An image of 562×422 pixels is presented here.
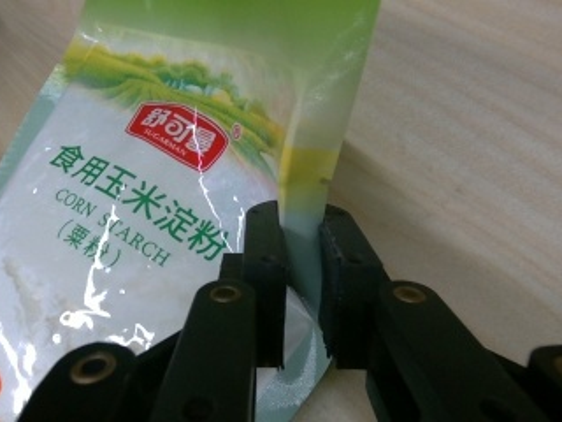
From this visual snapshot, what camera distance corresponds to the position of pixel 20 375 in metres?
0.099

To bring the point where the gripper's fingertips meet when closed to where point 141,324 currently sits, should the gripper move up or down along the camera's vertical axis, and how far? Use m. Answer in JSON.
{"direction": "down", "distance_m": 0.020}

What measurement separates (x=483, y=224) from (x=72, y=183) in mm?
130

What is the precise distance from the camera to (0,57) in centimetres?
21.2

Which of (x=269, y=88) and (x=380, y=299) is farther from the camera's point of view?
(x=269, y=88)

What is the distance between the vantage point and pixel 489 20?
0.125 meters

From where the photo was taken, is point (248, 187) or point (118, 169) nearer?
point (248, 187)

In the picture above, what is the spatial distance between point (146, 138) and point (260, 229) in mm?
68

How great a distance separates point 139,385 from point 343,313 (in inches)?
1.53

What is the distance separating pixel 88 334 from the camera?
95mm

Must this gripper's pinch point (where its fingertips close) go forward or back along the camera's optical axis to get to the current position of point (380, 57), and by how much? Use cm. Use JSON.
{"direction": "forward", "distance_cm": 2.1}

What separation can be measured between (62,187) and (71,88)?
0.134 ft

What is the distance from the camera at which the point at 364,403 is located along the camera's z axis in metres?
0.112

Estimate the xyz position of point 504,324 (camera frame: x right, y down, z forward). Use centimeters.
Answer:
(6.0, 3.1, 10.6)

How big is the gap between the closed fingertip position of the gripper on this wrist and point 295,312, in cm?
3.0

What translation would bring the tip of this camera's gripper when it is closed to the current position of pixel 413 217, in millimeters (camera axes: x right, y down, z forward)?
(38, -5, 7)

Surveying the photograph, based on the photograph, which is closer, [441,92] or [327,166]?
[327,166]

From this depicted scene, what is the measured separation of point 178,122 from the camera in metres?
0.119

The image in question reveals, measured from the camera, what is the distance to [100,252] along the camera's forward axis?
0.373ft

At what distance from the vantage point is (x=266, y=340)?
75 millimetres

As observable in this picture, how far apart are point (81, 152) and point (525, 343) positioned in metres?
0.148

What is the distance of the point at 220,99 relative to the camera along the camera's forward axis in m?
0.120

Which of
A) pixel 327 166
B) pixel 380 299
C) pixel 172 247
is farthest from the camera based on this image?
pixel 172 247

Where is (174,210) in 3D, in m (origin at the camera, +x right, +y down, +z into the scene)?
(-0.029, 0.000, 0.103)

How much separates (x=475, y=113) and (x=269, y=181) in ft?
0.223

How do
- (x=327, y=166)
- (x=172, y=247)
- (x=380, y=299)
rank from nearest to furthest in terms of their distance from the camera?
(x=380, y=299)
(x=327, y=166)
(x=172, y=247)

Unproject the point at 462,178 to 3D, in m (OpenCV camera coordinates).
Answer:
(0.054, -0.010, 0.117)
